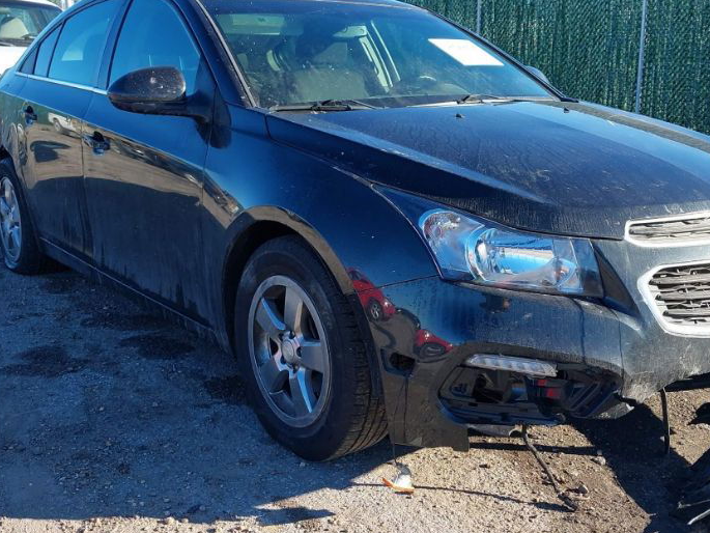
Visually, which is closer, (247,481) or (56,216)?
(247,481)

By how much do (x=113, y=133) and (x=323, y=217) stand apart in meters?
1.66

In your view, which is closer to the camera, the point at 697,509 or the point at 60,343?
the point at 697,509

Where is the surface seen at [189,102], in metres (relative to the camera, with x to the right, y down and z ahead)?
(-0.66, -0.65, 3.50)

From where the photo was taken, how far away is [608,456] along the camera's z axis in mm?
3097

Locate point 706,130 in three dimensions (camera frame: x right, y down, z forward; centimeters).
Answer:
(437, -169, 1061)

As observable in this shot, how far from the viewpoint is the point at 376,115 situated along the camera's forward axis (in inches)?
130

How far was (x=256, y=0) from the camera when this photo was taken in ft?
13.1

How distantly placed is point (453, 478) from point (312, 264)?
0.89 metres

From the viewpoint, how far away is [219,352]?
4272 millimetres

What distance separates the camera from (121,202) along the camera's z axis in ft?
13.3

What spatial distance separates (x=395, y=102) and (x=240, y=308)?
1055 mm

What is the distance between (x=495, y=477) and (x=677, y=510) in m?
0.63

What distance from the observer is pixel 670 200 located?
2.64 m

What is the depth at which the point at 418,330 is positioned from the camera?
8.37 ft

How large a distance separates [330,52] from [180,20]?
662mm

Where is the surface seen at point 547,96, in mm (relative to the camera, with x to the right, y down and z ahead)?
(910, -800, 4071)

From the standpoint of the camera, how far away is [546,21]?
1228 cm

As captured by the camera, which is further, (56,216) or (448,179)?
(56,216)

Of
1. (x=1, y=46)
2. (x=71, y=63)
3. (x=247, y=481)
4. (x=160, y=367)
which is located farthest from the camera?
(x=1, y=46)

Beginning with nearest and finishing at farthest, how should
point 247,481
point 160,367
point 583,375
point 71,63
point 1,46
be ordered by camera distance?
point 583,375 → point 247,481 → point 160,367 → point 71,63 → point 1,46

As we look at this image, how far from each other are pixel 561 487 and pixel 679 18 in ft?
30.7

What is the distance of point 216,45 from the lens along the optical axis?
3586 mm
